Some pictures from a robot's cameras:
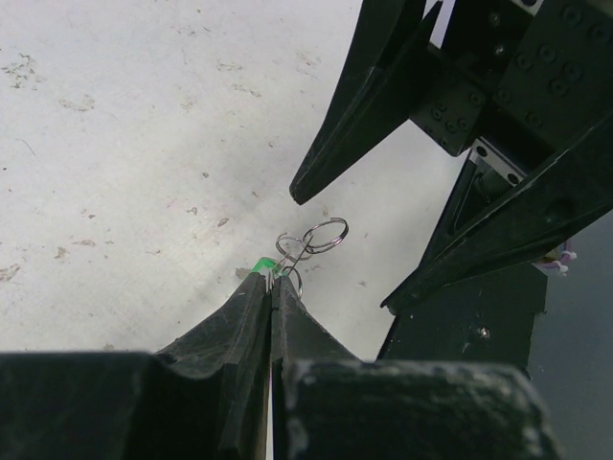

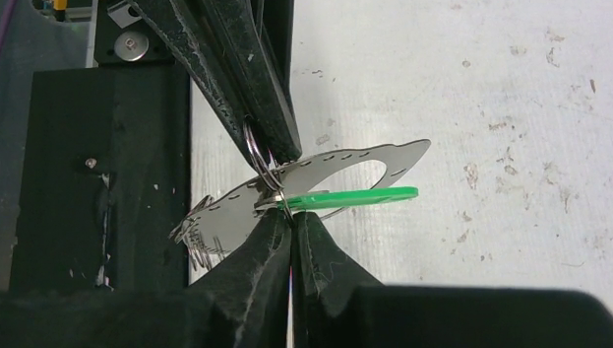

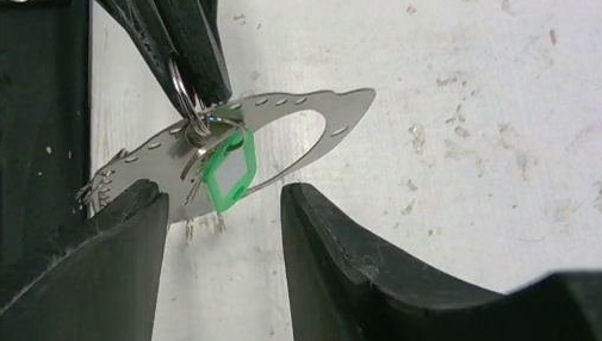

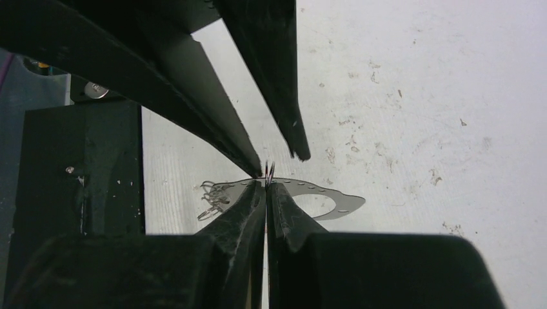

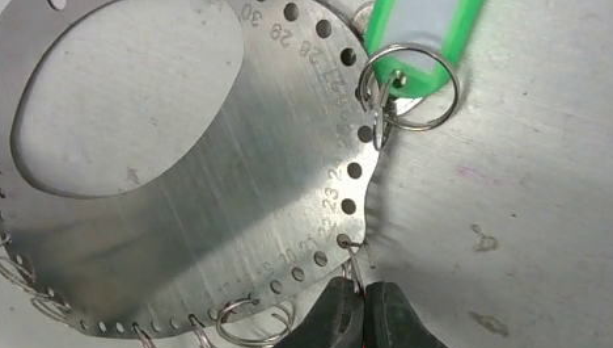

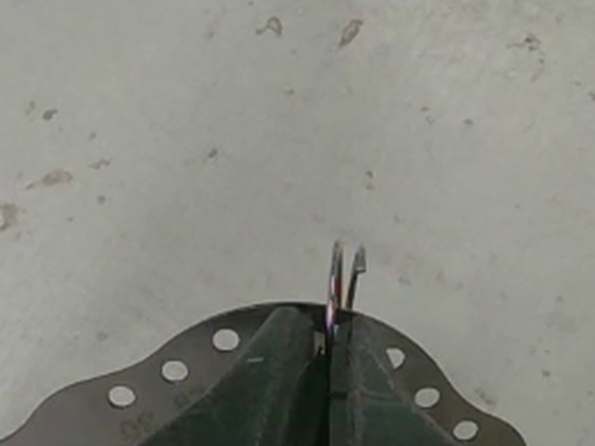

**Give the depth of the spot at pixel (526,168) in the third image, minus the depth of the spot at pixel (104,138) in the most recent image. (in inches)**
3.6 inches.

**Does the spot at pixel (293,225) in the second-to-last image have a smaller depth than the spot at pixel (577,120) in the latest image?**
Yes.

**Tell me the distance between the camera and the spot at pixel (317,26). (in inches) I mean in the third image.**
15.1 inches.

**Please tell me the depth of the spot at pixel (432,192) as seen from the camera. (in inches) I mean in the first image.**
17.9 inches.

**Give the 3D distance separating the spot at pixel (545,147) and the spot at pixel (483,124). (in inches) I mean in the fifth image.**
0.6 inches.

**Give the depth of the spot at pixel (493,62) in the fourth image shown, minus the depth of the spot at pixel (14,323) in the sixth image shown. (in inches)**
5.6 inches.

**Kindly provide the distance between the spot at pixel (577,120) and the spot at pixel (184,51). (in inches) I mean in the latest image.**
4.7 inches.

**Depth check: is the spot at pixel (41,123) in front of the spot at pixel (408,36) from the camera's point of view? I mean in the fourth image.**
Yes.

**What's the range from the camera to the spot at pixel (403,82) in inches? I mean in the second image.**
14.5 inches.

